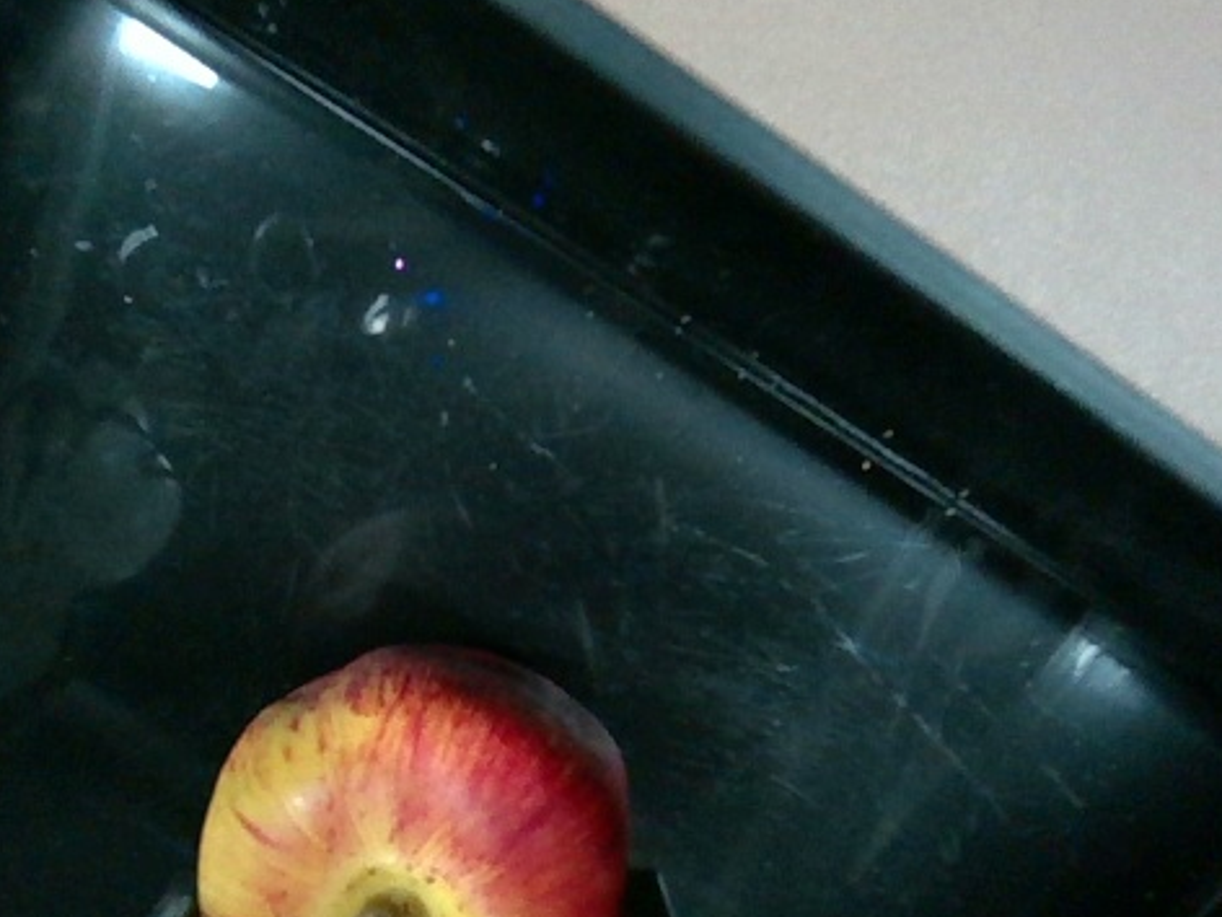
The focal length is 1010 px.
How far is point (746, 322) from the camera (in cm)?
16.1
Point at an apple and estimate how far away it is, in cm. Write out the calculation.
Location: (412, 853)
Endpoints: (197, 888), (619, 903)
Span in the image = sqrt((619 - 197)^2 + (903 - 888)^2) = 422 px
Actual span: about 5.9 cm
Depth = focal length * actual span / span in the image = 1010 * 5.9 / 422 = 14.1 cm
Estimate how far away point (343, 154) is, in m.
0.165
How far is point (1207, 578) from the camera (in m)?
0.135
